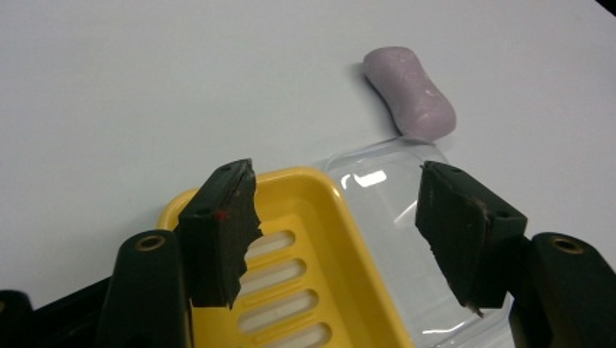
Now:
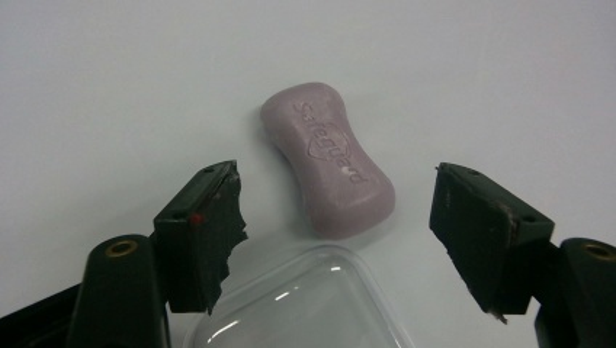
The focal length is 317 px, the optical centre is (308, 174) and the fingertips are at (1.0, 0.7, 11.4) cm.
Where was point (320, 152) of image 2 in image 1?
[410, 80]
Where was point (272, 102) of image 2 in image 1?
[374, 52]
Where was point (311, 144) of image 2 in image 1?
[405, 74]
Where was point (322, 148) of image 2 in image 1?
[411, 78]
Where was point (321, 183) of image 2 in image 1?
[412, 96]
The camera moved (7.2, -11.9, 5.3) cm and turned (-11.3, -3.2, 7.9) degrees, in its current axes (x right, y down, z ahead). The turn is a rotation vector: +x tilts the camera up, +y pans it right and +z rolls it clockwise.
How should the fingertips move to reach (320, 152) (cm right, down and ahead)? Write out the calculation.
Match in image 1: (410, 80)
Lens distortion: small
With the camera's turn undone = (410, 80) rotated by (11.3, 3.2, -7.9) degrees = (420, -12)
Shift in y = -12 − 152 = -164 px
Pixels from centre = -12 − 174 = -186 px
Depth = (focal length × move down − pixels from centre × move ahead) ÷ shift = (317 × (-11.9) − (-186) × 5.3) ÷ (-164) = (-3772.3 − (-985.8)) ÷ (-164) = -2786.5 ÷ (-164) = 17.0 cm
Right of the camera = (x − centre x) × depth ÷ focal length = (320 − 308) × 17.0 ÷ 317 = 0.6 cm
Down from the camera = (y − centre y) × depth ÷ focal length = (152 − 174) × 17.0 ÷ 317 = -1.2 cm
From the fingertips = (right, down, depth) − fingertips = (0.6, -1.2, 17.0) − (1.0, 0.7, 11.4) = (-0.4, -1.9, 5.6) cm
Between the fingers? no
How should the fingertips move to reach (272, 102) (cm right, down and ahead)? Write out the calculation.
Match in image 1: (374, 52)
Lens distortion: small
With the camera's turn undone = (374, 52) rotated by (11.3, 3.2, -7.9) degrees = (377, -39)
Shift in y = -39 − 102 = -141 px
Pixels from centre = -39 − 174 = -213 px
Depth = (focal length × move down − pixels from centre × move ahead) ÷ shift = (317 × (-11.9) − (-213) × 5.3) ÷ (-141) = (-3772.3 − (-1128.9)) ÷ (-141) = -2643.4 ÷ (-141) = 18.7 cm
Right of the camera = (x − centre x) × depth ÷ focal length = (272 − 308) × 18.7 ÷ 317 = -2.1 cm
Down from the camera = (y − centre y) × depth ÷ focal length = (102 − 174) × 18.7 ÷ 317 = -4.2 cm
From the fingertips = (right, down, depth) − fingertips = (-2.1, -4.2, 18.7) − (1.0, 0.7, 11.4) = (-3.1, -4.9, 7.3) cm
Between the fingers? no
